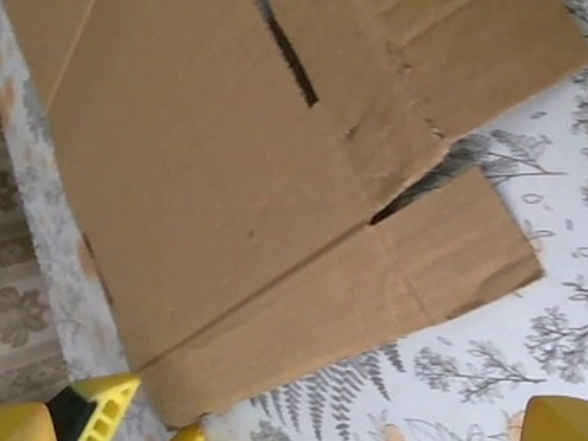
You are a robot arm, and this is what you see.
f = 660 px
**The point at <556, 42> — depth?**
18.9 centimetres

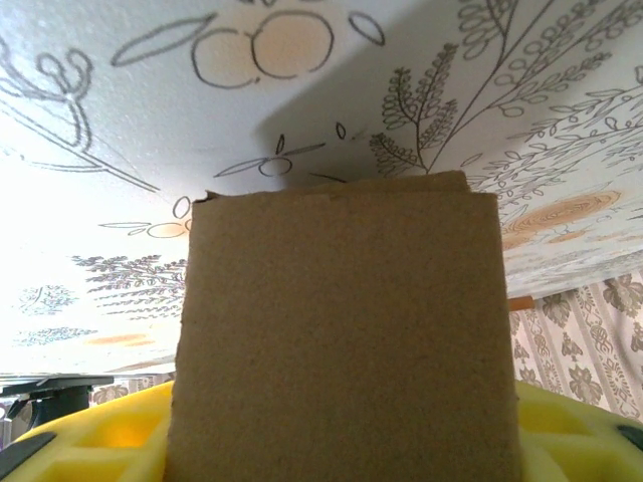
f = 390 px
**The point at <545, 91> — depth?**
6.7 centimetres

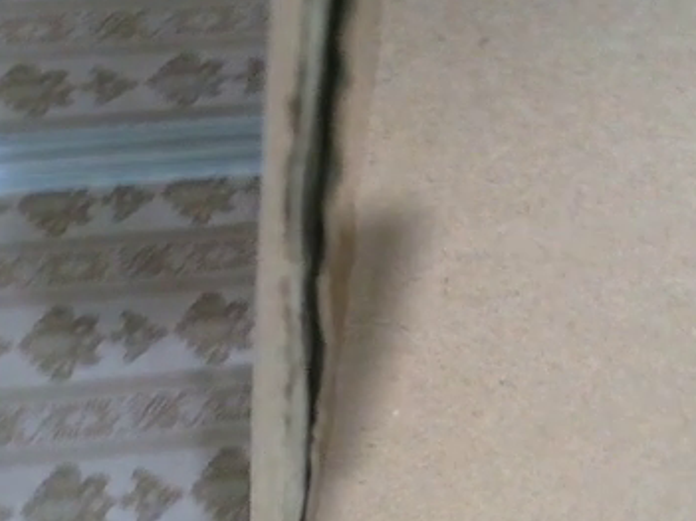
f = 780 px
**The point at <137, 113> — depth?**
70.2 centimetres

